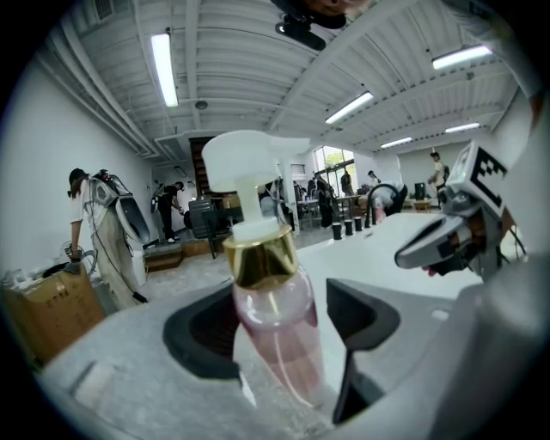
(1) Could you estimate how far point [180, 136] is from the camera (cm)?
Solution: 197.5 cm
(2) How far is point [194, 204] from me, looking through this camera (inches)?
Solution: 94.2 in
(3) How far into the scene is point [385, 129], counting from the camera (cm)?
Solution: 296.4 cm
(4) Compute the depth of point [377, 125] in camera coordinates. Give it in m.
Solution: 2.837 m
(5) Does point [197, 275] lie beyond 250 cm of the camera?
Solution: no
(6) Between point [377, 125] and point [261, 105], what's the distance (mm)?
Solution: 3393 mm
